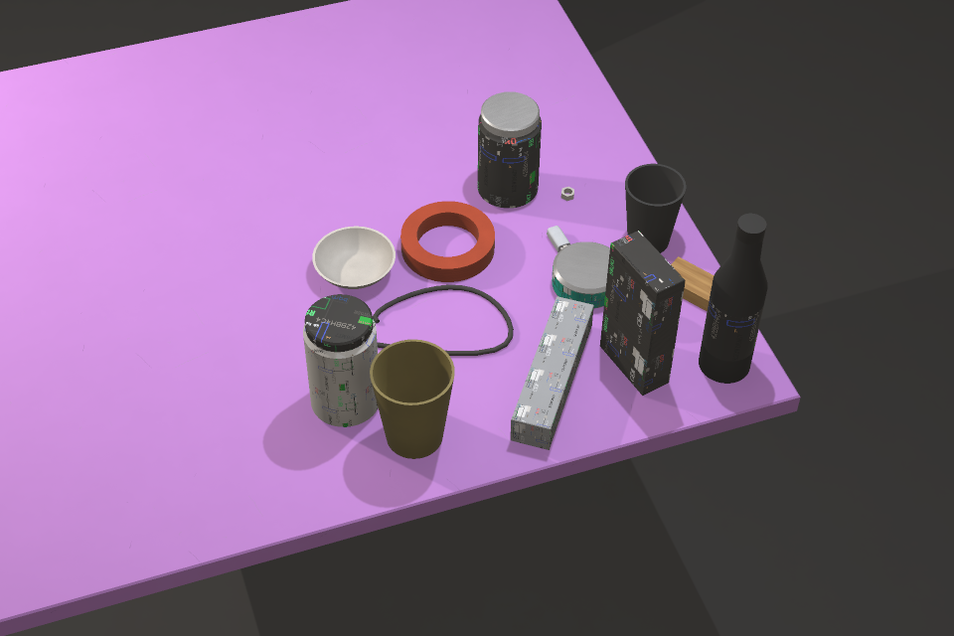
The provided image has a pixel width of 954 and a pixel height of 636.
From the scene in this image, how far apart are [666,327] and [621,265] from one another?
0.276ft

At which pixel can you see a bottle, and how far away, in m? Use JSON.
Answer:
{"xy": [735, 306], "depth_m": 1.712}

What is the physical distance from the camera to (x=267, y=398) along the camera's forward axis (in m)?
1.791

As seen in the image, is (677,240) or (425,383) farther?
(677,240)

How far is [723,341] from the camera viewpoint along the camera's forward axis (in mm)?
1759

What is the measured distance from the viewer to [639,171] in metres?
1.910

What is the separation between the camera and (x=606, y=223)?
1.980 m

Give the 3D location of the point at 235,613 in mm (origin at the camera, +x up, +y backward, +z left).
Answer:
(-470, -2511, 385)

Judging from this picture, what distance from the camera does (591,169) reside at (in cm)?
204.3

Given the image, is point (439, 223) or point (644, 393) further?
point (439, 223)

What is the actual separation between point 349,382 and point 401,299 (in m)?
0.213

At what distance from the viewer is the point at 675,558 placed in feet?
8.483

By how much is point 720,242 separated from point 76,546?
1.705 metres

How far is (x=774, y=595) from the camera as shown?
254.2cm

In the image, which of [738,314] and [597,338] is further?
[597,338]

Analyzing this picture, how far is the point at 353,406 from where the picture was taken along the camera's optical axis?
173.4 cm

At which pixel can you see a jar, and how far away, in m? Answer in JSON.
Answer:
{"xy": [341, 360], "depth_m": 1.670}

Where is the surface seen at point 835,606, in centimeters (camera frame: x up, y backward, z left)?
(-46.3, -252.9, -57.4)

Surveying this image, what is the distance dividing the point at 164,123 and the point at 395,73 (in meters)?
0.320
